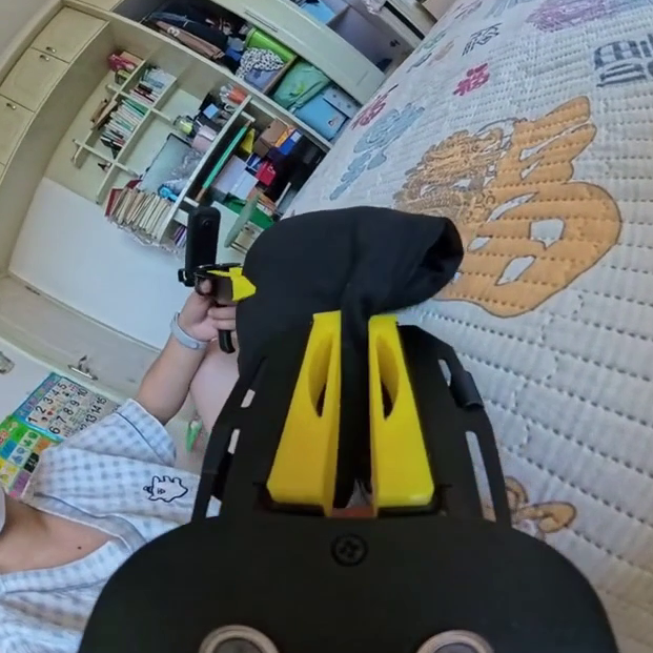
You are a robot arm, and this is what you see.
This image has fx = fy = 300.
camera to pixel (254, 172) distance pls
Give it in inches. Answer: 86 in
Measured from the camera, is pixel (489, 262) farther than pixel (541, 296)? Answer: yes
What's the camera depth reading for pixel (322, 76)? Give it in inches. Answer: 69 in
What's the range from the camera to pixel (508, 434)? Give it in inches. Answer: 4 in
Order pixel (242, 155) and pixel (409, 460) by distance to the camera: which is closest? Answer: pixel (409, 460)
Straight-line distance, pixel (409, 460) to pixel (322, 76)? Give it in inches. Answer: 101 in
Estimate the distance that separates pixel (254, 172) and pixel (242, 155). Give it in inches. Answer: 7 in
